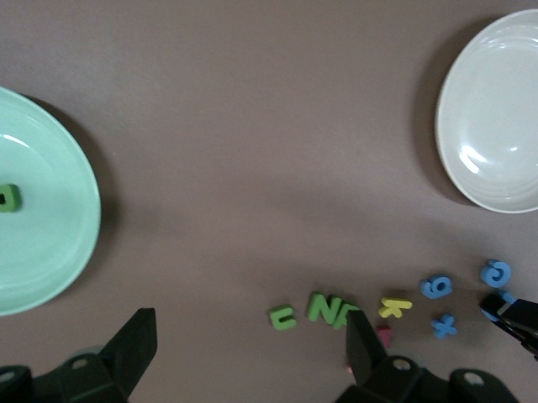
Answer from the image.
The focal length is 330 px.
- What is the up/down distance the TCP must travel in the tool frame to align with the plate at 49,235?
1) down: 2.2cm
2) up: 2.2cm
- 2
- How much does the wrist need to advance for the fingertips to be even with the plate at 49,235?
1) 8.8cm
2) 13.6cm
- 2
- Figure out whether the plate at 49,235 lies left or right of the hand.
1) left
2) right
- 1
